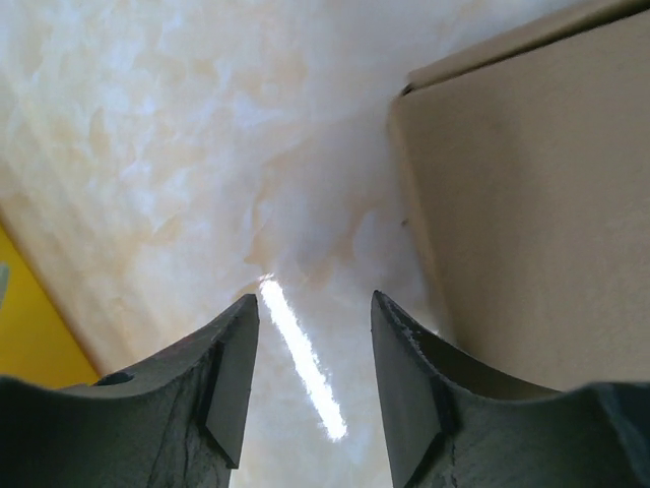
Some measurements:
| the point at (23, 189) distance from viewpoint | 8.0 inches |
| depth reading for the point at (477, 258) | 5.2 inches |
| the point at (397, 439) z-depth | 3.7 inches |
| relative depth the point at (150, 93) wrt the point at (471, 37) | 1.7 inches |
| point-to-point distance the point at (150, 93)–the point at (397, 439) | 6.1 inches |
| the point at (498, 111) or the point at (57, 263) farther away | The point at (57, 263) |
